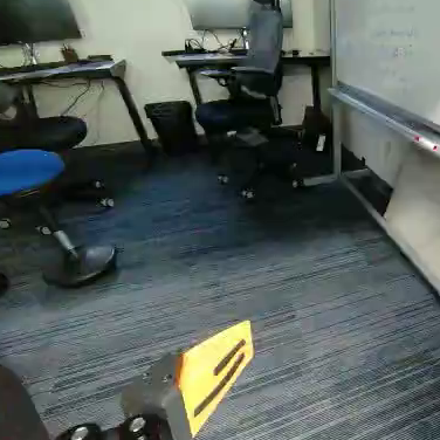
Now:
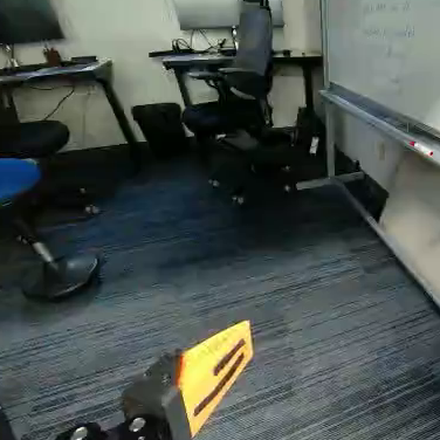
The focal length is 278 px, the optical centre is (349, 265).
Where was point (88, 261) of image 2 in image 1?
[106, 250]
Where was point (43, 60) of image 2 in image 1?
[61, 58]
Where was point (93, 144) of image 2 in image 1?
[107, 140]
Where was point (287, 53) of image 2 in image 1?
[296, 53]
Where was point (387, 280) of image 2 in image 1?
[392, 271]
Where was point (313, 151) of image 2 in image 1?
[319, 149]
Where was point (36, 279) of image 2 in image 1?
[57, 266]
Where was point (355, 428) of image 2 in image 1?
[359, 407]
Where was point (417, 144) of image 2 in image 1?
[421, 139]
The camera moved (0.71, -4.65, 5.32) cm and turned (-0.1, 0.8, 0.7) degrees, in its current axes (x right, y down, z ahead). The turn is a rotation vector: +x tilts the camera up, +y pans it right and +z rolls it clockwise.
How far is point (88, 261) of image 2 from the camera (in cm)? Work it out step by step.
Match in image 1: (106, 250)
Lens distortion: too large to triangulate
Depth ≈ 135.9 cm
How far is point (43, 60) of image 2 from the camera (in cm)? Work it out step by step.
Match in image 1: (61, 58)
Lens distortion: too large to triangulate
Depth ≈ 203.2 cm
